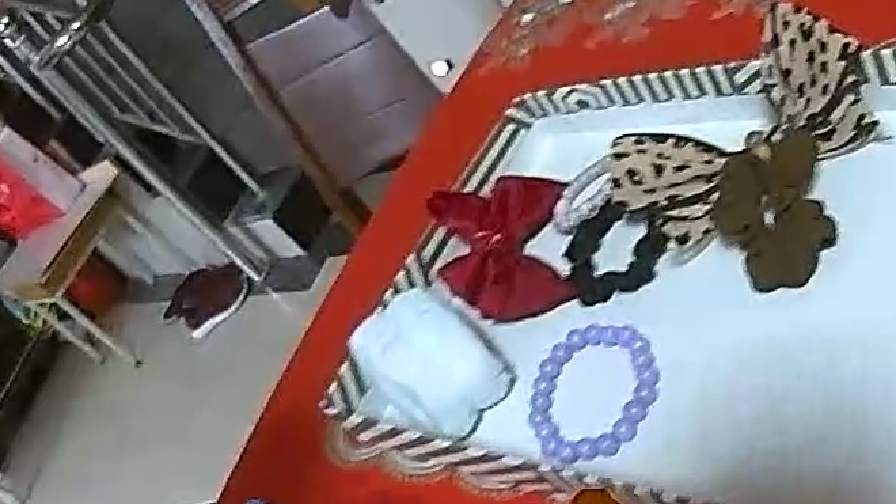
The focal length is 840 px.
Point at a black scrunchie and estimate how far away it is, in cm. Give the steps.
Position in the image: (589, 285)
Edges: (569, 267), (661, 230)
Apparent size = √((661 − 569)² + (267 − 230)²) = 99 px
Actual size ≈ 5.0 cm
Depth = focal length × actual size ÷ apparent size = 840 × 5.0 ÷ 99 = 42.4 cm
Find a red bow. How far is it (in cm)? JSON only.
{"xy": [507, 285], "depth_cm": 41.1}
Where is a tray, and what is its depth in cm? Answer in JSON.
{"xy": [869, 415], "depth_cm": 28.7}
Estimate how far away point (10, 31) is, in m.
1.762
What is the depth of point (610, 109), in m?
0.468
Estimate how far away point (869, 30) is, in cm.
42.5
